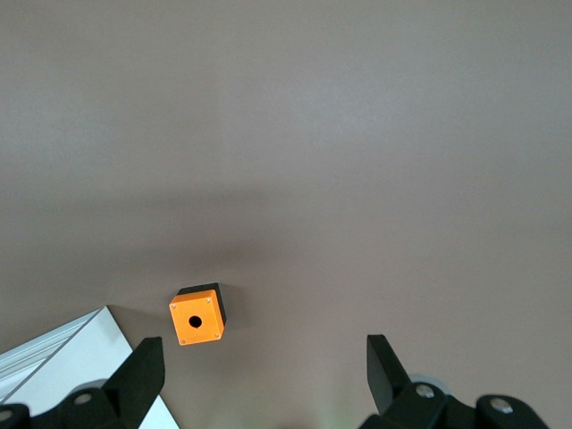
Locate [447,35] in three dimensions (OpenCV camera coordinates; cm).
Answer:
(24.9, -28.2, 53.5)

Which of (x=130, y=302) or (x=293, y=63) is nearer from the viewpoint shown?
(x=293, y=63)

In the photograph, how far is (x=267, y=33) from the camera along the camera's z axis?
53.6 cm

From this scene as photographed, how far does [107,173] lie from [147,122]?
112 millimetres

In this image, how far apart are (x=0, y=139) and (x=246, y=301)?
1.626 feet

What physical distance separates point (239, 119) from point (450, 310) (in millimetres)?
507

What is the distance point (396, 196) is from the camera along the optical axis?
0.59m

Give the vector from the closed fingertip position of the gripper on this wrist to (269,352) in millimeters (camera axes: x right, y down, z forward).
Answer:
(-24, 198, 487)

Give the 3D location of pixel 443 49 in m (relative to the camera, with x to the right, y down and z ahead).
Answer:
(0.245, -0.262, 0.539)

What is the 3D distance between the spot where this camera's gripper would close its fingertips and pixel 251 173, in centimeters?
44.0

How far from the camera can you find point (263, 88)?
553 millimetres

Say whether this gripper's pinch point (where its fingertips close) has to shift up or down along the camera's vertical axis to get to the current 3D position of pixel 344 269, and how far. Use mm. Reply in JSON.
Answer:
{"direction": "down", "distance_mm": 35}

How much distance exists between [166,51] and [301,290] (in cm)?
45.6

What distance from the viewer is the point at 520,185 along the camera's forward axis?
1.916 feet

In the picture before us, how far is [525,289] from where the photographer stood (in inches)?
24.54

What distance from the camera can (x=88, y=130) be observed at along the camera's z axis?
0.57 meters

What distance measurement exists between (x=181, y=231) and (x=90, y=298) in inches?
8.60

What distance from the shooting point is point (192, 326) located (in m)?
0.57

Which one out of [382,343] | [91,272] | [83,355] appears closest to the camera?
[382,343]

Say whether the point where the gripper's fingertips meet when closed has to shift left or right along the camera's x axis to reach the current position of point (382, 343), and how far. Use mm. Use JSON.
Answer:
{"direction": "right", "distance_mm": 48}

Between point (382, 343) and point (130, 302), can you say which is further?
point (130, 302)

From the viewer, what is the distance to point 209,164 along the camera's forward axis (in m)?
0.58

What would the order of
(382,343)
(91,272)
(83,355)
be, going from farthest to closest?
(91,272) → (83,355) → (382,343)

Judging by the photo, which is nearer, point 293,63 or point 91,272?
point 293,63

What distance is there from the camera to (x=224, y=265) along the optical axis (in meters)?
0.61

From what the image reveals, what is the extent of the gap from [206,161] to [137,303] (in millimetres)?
293

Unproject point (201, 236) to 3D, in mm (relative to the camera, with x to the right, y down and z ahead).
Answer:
(-151, 36, 604)
